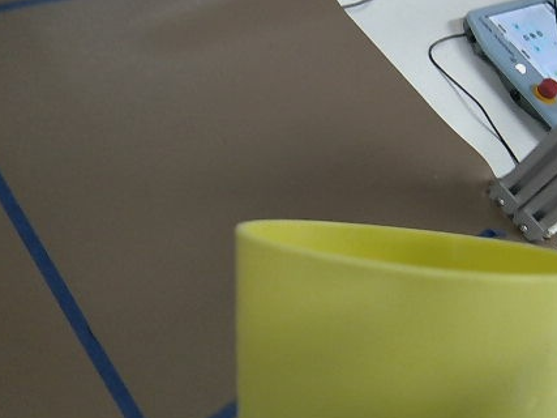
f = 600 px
does the camera sit more than 20 centimeters from the spot at (454, 396)
Return a boolean.
false
Range to the spot at (148, 346), in cm?
about 40.8 centimeters
Quick one: depth of the spot at (192, 216), in cm?
about 45.9 centimeters
From the camera, how far is the spot at (162, 97), in cm?
about 49.7 centimeters
